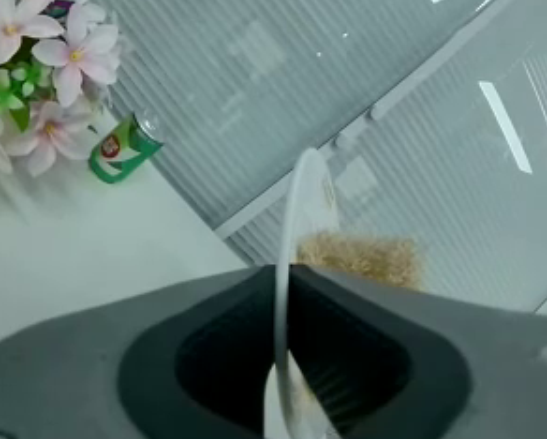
**Question:** Guess how far pixel (467, 222) is from the lens.
**Answer:** approx. 700 millimetres

**Question:** How far is pixel (261, 81) from me, looking through this camera?
**Answer:** approx. 522 millimetres

**Question:** Please tell me the depth of pixel (407, 107) as seen from the camera.
**Answer:** approx. 553 millimetres

**Question:** Tell me the distance from the viewpoint to pixel (268, 152).
**Answer:** approx. 591 millimetres

**Question:** I need to know: is pixel (150, 226) nearer the camera than pixel (340, 139) is? Return a boolean.
**Answer:** true

**Question:** Need depth of pixel (276, 72) from the camera.
**Answer:** approx. 514 millimetres

**Question:** Could you tell me how far apart pixel (150, 226) and pixel (261, 81) really are?
**Answer:** approx. 346 millimetres

